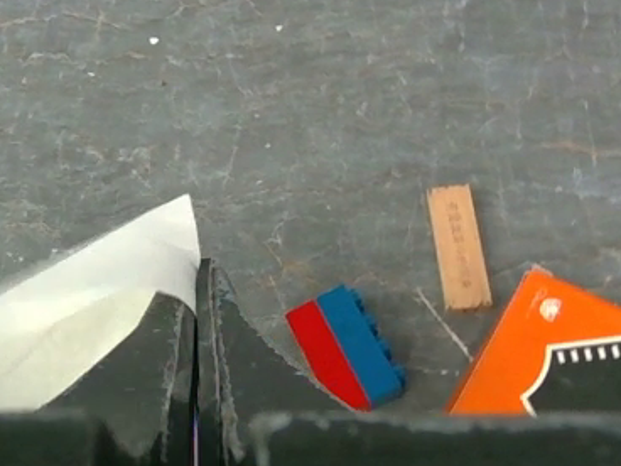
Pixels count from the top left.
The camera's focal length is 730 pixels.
Depth-wise, pixel x=85, y=58 or pixel x=245, y=350: which comes first?
pixel x=245, y=350
Depth to pixel x=56, y=249, please. Measure in m. A rough figure will do.
0.49
How far does pixel x=83, y=124 lie from the point of view of this shot in m? A rough figure will do.
0.53
Is pixel x=485, y=368 nearer the camera than pixel x=63, y=205, or is it the reverse?
pixel x=485, y=368
Is pixel x=441, y=80 less than 0.9 m away from where the picture was taken? Yes or no?
yes
